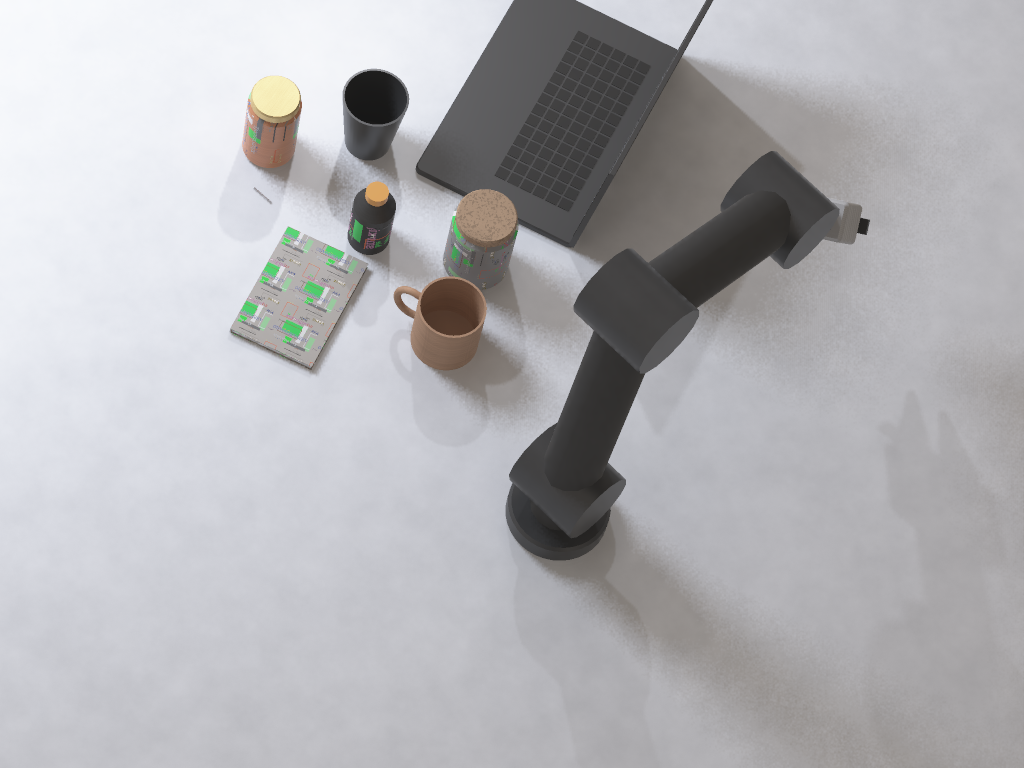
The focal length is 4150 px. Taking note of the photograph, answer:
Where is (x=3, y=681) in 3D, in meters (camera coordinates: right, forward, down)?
(-0.633, 5.173, 0.371)

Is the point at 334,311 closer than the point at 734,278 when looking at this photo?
No

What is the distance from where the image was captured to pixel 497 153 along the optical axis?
18.349 ft

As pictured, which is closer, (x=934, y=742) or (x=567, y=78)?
(x=934, y=742)

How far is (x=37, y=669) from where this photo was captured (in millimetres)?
5186

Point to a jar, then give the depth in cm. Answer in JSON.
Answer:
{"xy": [481, 238], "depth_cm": 539.4}

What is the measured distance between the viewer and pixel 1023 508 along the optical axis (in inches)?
215.18

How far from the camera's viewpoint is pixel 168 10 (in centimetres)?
564.2

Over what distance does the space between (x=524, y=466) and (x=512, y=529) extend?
12.4 centimetres

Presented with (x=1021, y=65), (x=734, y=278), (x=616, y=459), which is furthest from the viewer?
(x=1021, y=65)

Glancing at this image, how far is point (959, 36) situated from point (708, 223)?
858mm

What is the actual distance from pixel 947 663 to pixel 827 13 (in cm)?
98.1

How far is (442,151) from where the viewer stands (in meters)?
5.583

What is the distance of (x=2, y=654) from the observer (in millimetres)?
5189

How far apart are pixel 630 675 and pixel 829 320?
0.596 m

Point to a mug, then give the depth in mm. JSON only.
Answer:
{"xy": [445, 321], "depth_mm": 5477}

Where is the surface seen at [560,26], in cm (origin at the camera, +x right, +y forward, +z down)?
(6.7, 569.6, -49.0)

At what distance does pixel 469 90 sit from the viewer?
18.477 ft

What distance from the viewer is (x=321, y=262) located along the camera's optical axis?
17.996 feet
